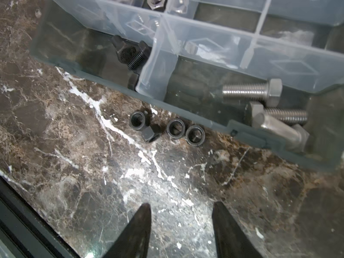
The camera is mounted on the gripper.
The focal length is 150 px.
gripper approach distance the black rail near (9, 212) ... 7.4 cm.
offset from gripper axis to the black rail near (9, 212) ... Left 24.5 cm, down 10.7 cm.
